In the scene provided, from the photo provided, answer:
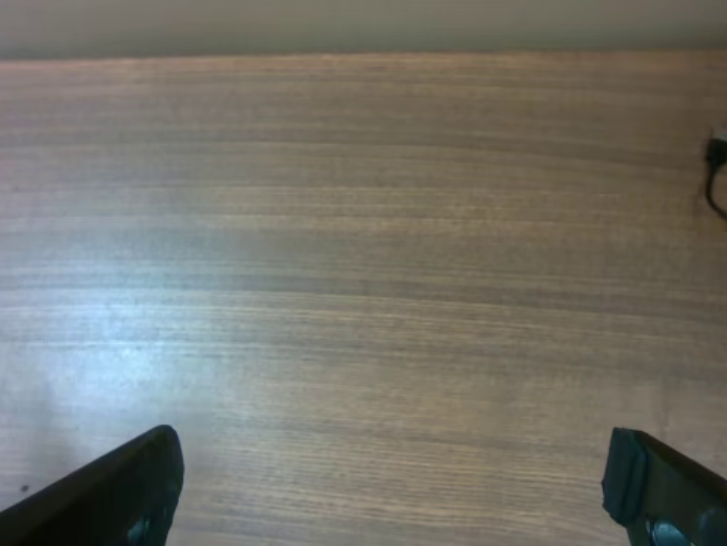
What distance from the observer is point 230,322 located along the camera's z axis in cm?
38.3

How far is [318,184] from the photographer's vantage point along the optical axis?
41.1 centimetres

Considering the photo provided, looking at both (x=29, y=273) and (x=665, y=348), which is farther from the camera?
(x=29, y=273)

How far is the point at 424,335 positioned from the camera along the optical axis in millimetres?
356

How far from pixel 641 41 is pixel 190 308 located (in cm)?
44.2

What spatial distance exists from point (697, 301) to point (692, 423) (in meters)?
0.087

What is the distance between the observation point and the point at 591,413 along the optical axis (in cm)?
32.1

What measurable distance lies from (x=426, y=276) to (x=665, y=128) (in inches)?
9.19

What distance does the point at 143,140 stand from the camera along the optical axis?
0.454m

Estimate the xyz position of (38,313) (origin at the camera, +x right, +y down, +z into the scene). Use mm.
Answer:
(-259, 32, 411)

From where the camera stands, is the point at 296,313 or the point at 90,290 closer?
the point at 296,313

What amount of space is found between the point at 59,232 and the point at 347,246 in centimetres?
24.9

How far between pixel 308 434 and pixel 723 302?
0.310 metres

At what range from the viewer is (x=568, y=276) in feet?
1.161

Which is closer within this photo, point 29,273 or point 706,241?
point 706,241

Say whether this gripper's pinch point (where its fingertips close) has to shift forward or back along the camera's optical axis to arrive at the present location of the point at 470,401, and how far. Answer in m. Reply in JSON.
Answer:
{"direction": "forward", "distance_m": 0.241}

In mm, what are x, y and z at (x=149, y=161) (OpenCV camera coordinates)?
(-187, -98, 445)

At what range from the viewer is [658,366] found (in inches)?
12.75

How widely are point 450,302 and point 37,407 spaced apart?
31.9 centimetres

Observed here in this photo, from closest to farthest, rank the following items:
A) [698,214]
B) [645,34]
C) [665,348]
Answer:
[665,348] → [698,214] → [645,34]

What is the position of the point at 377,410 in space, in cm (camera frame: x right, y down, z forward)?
(1.1, 9.6, 34.4)

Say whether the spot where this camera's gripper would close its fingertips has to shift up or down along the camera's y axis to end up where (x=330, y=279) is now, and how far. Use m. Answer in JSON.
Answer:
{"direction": "up", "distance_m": 0.029}

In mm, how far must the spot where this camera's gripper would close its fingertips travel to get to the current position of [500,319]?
273

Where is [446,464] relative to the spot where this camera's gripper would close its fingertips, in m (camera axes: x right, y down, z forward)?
(0.049, 0.094, 0.231)

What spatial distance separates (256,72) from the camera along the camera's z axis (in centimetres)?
46.1

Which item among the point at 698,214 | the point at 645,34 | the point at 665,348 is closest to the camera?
the point at 665,348

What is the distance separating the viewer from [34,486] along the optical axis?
0.364m
